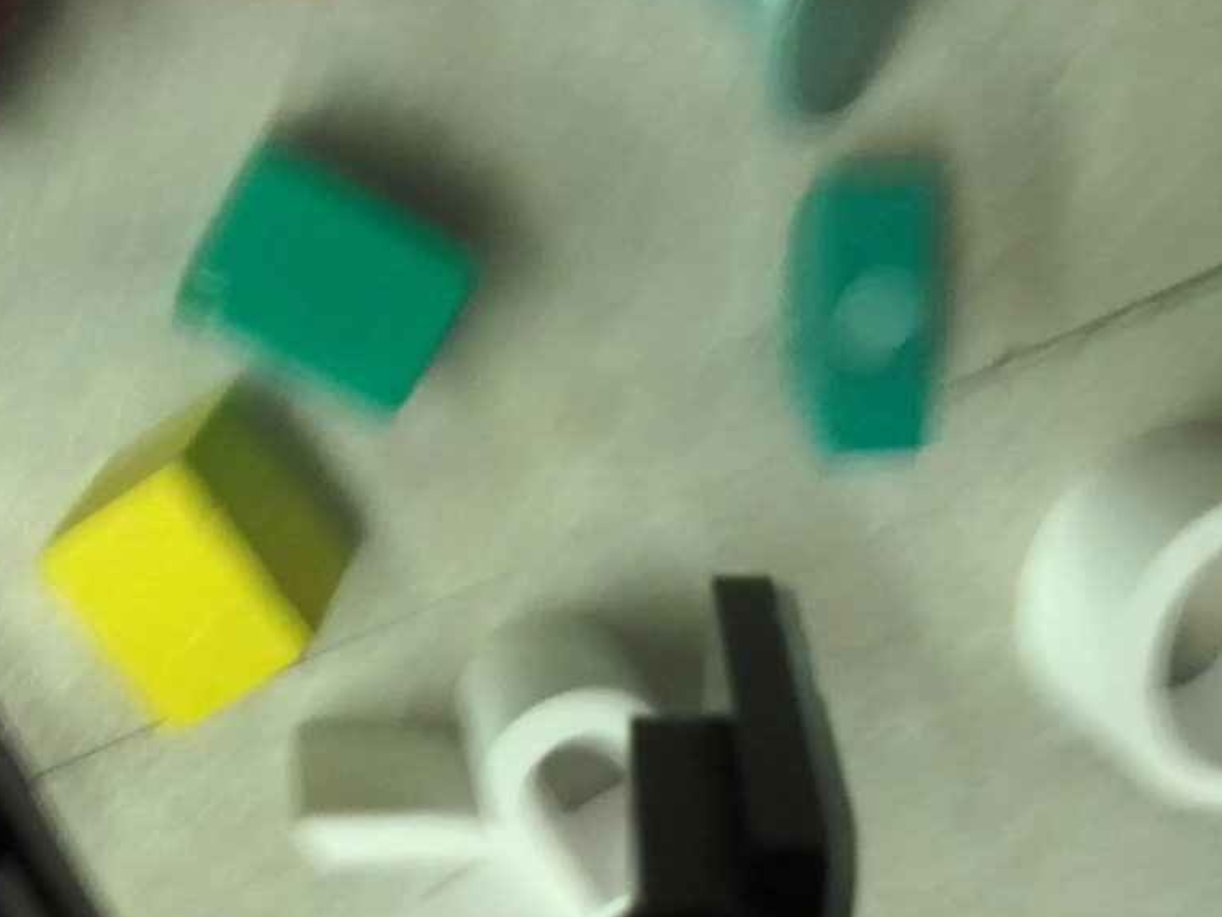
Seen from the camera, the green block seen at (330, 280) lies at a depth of 281 mm.
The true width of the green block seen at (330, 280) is 41 mm.
